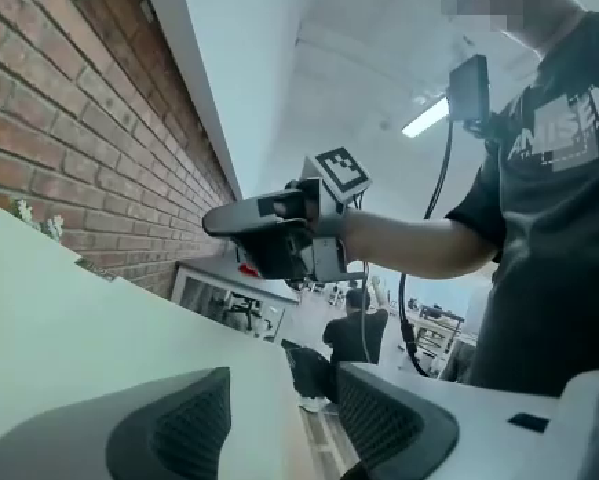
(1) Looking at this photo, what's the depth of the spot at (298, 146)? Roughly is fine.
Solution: About 331 cm.
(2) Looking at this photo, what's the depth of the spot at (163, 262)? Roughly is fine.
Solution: About 96 cm.
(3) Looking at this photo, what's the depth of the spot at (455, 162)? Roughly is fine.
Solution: About 254 cm.
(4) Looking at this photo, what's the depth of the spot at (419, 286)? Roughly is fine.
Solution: About 427 cm.
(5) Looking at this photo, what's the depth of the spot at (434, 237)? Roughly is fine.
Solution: About 25 cm.
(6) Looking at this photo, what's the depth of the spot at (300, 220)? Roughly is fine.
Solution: About 23 cm.
